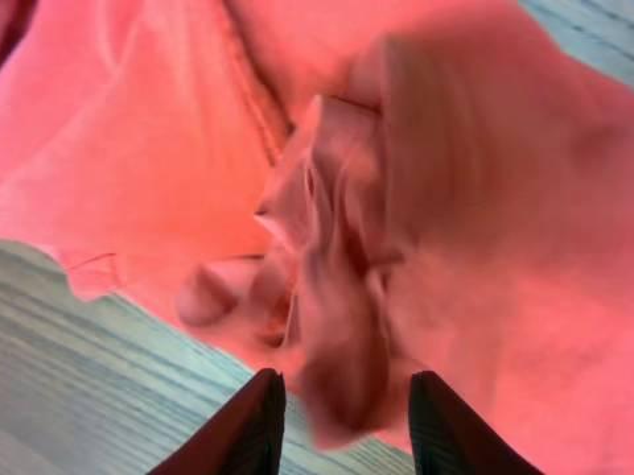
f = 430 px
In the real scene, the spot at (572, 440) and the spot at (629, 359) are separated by thirty-nine millimetres, point to point.
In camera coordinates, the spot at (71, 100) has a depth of one hundred forty-nine millimetres.
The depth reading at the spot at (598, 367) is one hundred forty-three millimetres.
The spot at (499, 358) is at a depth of one hundred forty-seven millimetres.
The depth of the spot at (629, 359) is one hundred forty-one millimetres.
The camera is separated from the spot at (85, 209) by one hundred fifty-nine millimetres.
